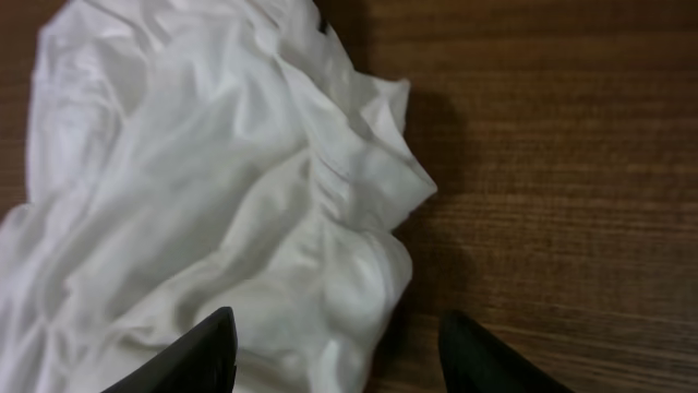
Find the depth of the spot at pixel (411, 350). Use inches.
~4.9 in
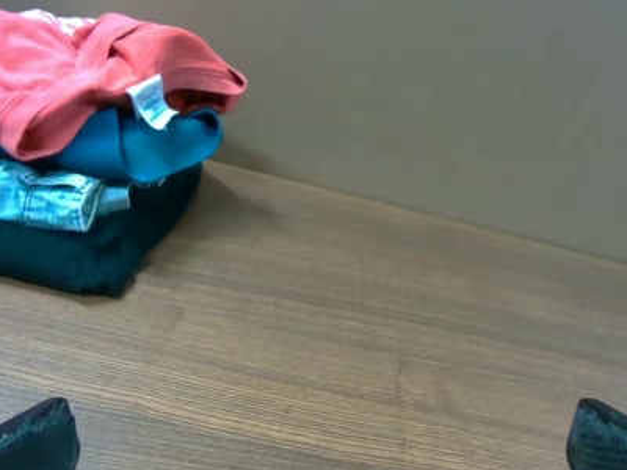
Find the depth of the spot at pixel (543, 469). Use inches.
~12.6 in
